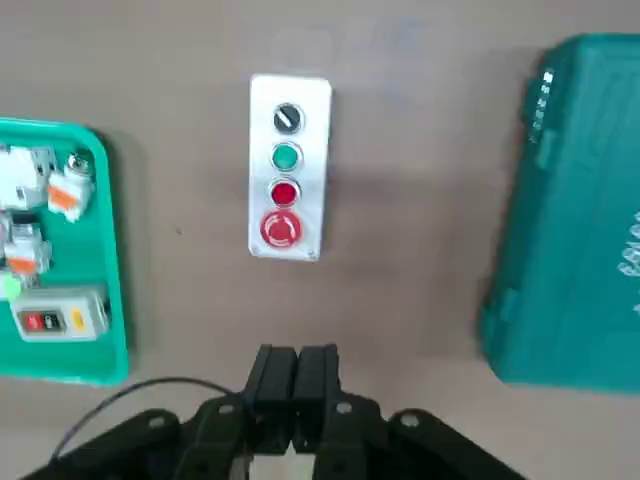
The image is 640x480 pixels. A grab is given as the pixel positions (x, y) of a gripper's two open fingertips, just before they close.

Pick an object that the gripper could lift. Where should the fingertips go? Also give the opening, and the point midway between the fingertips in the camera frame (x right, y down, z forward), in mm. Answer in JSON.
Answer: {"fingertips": [[245, 166], [336, 174]], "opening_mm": 90, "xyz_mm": [-31, -72, 381]}

